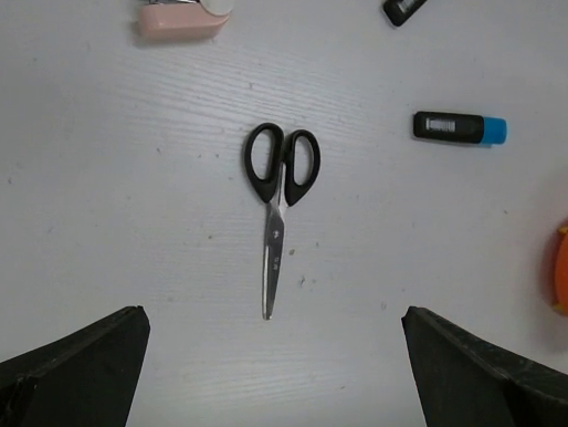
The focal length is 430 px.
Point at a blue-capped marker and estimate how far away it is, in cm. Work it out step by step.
Pixel: (459, 128)
Edge pixels: (458, 142), (460, 114)
Size in the image = sqrt((460 - 458)^2 + (142 - 114)^2) = 28 px
Physical size ≈ 2.6 cm
Depth = focal length * physical size / size in the image = 430 * 2.6 / 28 = 39.9 cm
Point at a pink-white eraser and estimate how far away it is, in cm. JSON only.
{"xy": [178, 19], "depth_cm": 28.8}
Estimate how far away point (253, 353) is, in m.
0.359
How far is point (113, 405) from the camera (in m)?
0.122
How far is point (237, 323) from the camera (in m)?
0.350
